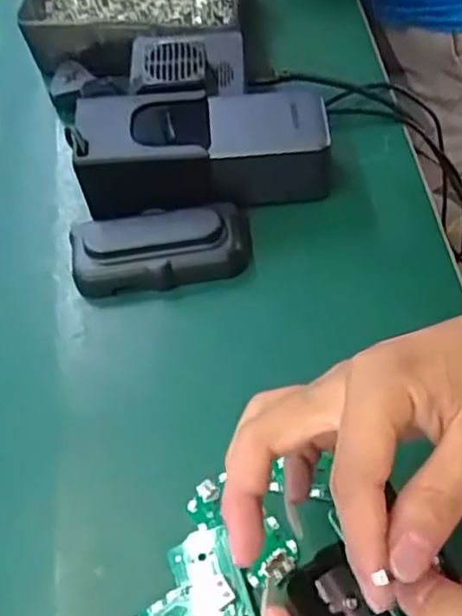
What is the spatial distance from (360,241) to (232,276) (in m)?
0.086

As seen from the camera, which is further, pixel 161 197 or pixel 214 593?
pixel 161 197

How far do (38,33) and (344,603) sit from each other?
45.8 centimetres

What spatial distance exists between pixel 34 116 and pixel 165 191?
0.158 metres

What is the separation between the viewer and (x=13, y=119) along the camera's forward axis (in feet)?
1.796

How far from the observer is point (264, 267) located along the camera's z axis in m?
0.436

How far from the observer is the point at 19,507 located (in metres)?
0.418

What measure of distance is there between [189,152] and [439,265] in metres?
0.173

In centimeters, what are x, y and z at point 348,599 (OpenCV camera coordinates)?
(4.5, 11.2, 25.5)

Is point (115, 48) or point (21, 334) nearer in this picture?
point (21, 334)

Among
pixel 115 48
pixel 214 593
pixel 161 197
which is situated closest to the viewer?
pixel 214 593

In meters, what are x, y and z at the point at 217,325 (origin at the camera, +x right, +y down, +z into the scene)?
(-0.007, 0.011, 0.430)

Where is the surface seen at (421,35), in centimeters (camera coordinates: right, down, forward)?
(19.2, -27.3, 67.6)

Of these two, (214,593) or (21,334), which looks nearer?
(214,593)

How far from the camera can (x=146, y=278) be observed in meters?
0.429

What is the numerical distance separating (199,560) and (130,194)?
0.228 meters

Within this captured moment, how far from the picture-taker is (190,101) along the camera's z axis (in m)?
0.447

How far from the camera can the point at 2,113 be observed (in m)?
0.555

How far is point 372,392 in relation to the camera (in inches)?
9.41

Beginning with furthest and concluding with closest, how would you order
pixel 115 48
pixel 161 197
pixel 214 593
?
pixel 115 48 → pixel 161 197 → pixel 214 593

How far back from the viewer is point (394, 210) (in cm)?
44.7

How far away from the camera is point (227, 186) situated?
448 millimetres

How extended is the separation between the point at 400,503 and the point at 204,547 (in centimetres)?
13.6
